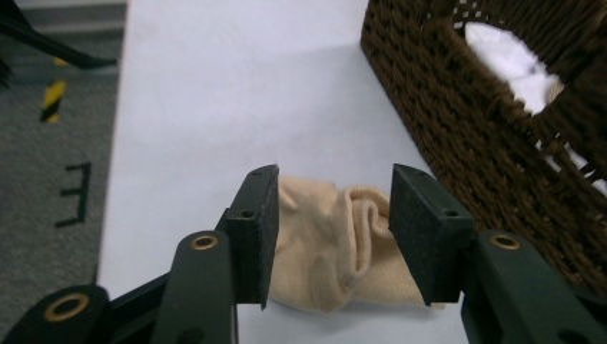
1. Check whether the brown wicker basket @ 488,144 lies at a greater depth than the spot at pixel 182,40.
No
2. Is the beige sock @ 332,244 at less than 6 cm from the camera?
No
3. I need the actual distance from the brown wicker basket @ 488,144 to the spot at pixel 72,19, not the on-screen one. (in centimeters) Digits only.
162.2
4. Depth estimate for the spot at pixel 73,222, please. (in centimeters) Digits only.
83.2
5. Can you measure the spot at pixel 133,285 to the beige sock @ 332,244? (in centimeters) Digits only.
10.6
